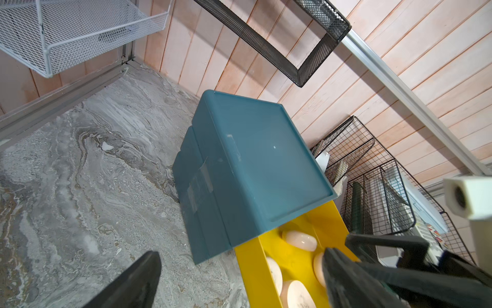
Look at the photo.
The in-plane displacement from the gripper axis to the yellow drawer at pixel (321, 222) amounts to 145 mm to the right and 151 mm down.
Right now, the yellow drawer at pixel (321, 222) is 266 mm from the gripper tips.
